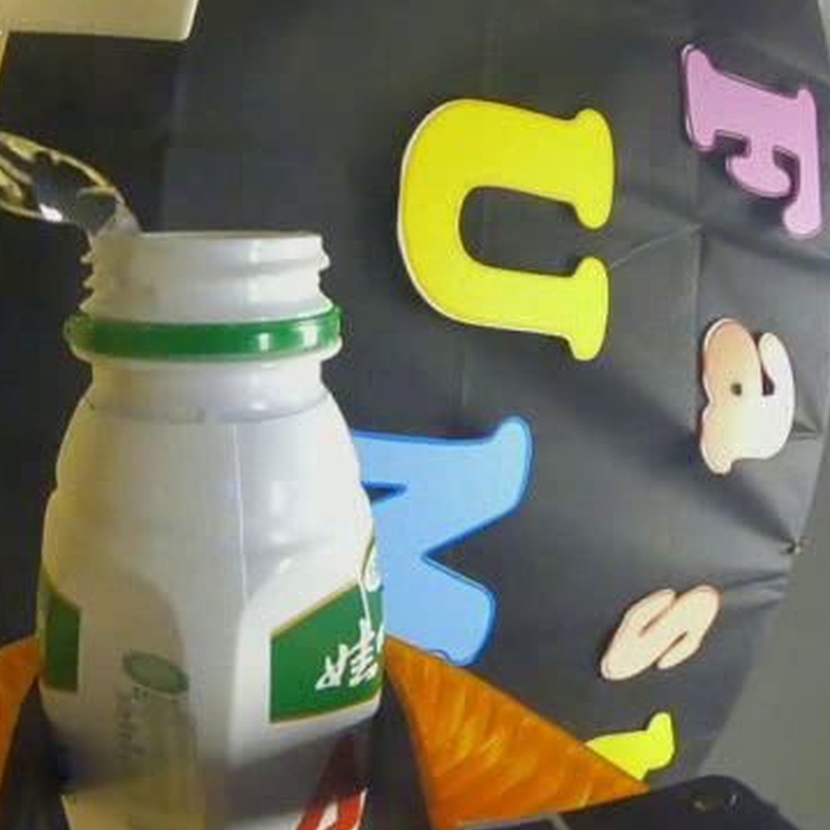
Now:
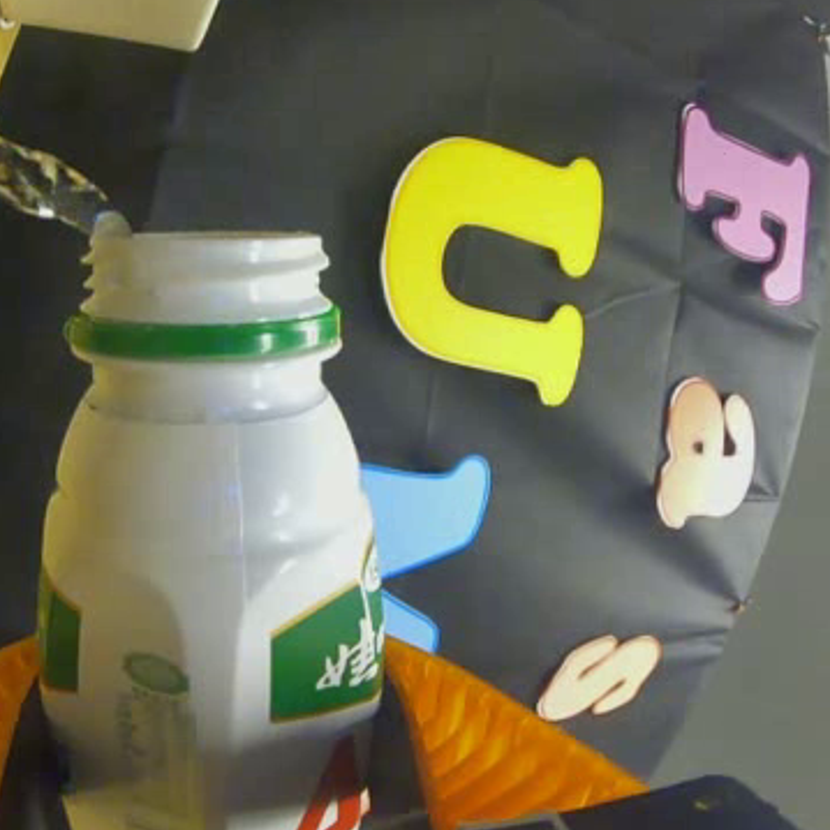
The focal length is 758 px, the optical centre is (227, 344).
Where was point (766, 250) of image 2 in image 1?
[782, 185]
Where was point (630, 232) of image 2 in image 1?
[644, 179]
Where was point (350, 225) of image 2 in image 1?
[361, 196]
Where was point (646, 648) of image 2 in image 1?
[705, 598]
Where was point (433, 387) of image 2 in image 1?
[464, 351]
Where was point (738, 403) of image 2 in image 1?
[772, 341]
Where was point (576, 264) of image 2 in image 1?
[594, 216]
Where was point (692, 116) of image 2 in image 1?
[692, 58]
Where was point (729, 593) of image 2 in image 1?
[784, 535]
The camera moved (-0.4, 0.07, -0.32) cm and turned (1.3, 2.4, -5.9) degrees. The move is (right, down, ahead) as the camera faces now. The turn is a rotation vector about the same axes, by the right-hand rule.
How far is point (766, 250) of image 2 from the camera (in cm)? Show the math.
Same point in image 1: (782, 185)
Lens distortion: too large to triangulate
Depth by eye ≈ 108.4 cm
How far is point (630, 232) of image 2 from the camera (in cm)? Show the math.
Same point in image 1: (644, 179)
Lens distortion: too large to triangulate
Depth by eye ≈ 99.9 cm
